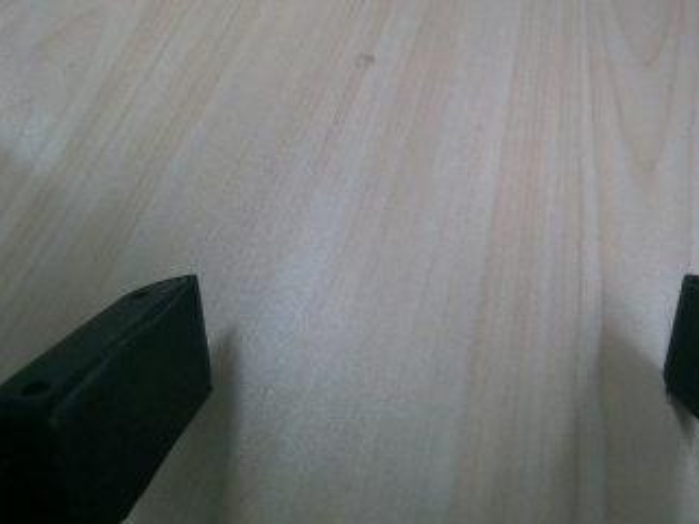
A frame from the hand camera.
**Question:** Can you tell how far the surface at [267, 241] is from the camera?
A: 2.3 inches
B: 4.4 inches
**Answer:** B

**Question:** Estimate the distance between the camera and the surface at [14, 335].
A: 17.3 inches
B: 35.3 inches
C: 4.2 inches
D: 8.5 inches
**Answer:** C

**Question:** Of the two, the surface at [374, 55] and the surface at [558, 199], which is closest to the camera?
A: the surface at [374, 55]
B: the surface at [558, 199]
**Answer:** B

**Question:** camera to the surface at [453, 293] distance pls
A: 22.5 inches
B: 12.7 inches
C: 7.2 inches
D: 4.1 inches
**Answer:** D

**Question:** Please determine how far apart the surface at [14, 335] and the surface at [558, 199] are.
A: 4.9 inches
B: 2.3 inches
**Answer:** A

